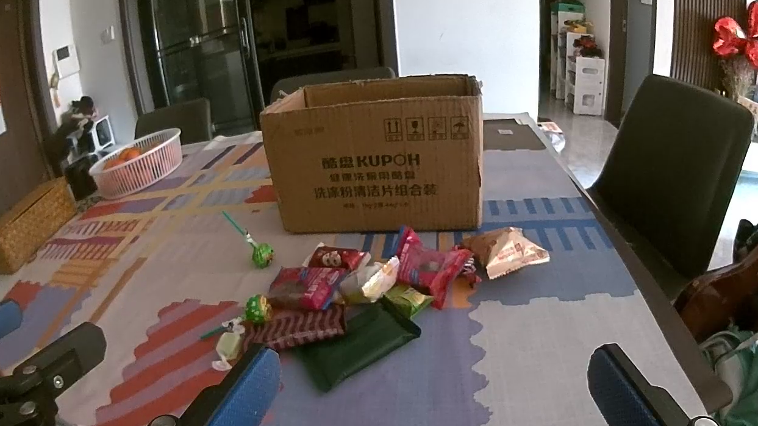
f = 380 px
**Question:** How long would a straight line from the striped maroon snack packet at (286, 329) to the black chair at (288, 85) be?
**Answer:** Approximately 86.9 cm.

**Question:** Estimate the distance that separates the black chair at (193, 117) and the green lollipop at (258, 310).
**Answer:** Approximately 91.3 cm.

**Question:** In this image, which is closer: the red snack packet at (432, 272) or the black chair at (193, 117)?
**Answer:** The red snack packet.

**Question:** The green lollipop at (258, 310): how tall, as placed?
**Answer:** Approximately 2.2 cm.

